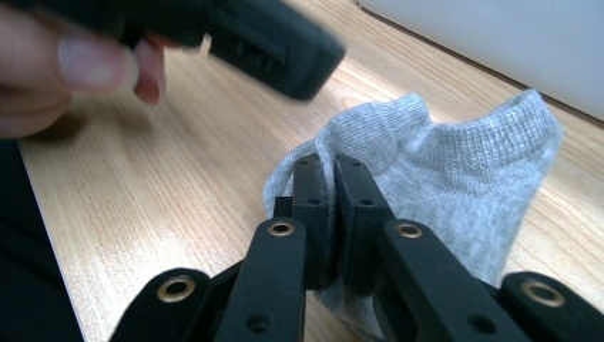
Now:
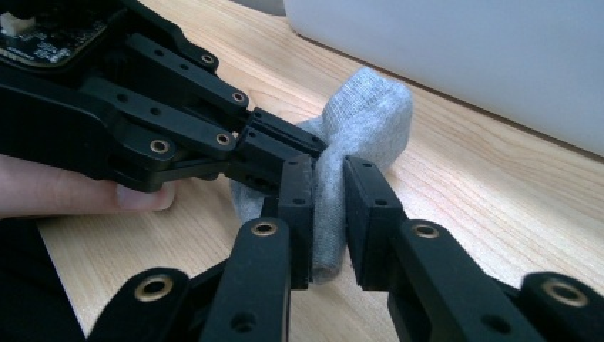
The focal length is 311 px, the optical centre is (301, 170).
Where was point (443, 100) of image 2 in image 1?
[548, 106]
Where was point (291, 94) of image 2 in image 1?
[357, 79]
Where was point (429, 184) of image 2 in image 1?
[542, 212]
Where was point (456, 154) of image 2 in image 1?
[573, 177]
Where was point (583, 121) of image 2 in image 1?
out of view
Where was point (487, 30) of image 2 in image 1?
out of view
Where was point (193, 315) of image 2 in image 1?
on the gripper
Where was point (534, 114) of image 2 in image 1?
out of view
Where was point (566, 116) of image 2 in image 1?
out of view
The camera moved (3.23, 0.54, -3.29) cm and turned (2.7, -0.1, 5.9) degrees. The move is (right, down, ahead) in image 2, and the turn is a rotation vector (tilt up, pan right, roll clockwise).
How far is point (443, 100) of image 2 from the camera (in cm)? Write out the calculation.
Same point in image 1: (548, 106)
Lens distortion: small
Corrected for the turn = (548, 106) rotated by (-2.7, 0.1, -5.9) degrees = (539, 96)
Parallax in x = 539 - 443 = 96 px
Pixels from centre = 539 - 301 = 238 px
Depth = (focal length * move right - pixels from centre * move ahead) / parallax = (311 * 3.23 - 238 * (-3.29)) / 96 = (1004.53 - (-783.02)) / 96 = 1787.55 / 96 = 18.6 cm
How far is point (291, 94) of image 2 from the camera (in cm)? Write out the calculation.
Same point in image 1: (357, 79)
Lens distortion: small
Corrected for the turn = (357, 79) rotated by (-2.7, 0.1, -5.9) degrees = (348, 89)
Parallax in x = 348 - 291 = 57 px
Pixels from centre = 348 - 301 = 47 px
Depth = (focal length * move right - pixels from centre * move ahead) / parallax = (311 * 3.23 - 47 * (-3.29)) / 57 = (1004.53 - (-154.63)) / 57 = 1159.16 / 57 = 20.3 cm
